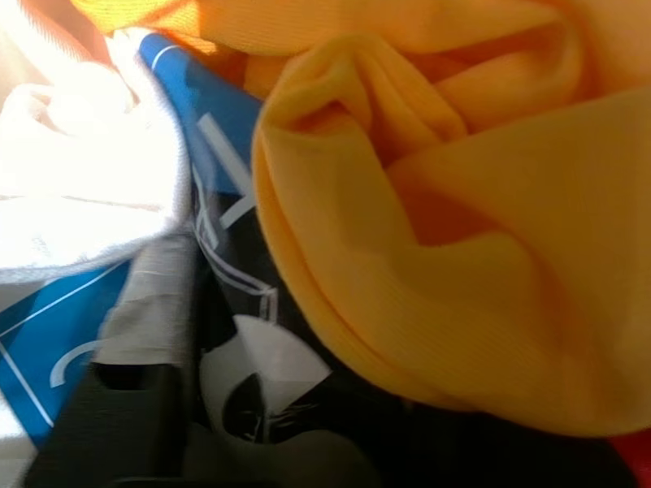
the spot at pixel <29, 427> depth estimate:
3.9 inches
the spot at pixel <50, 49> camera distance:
4.4 inches
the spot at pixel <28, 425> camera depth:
3.9 inches
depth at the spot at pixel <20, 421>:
3.9 inches
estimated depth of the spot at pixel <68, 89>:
4.4 inches
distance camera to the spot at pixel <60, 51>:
4.4 inches
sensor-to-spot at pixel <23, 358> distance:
4.1 inches
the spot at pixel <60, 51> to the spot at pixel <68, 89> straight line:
0.4 inches
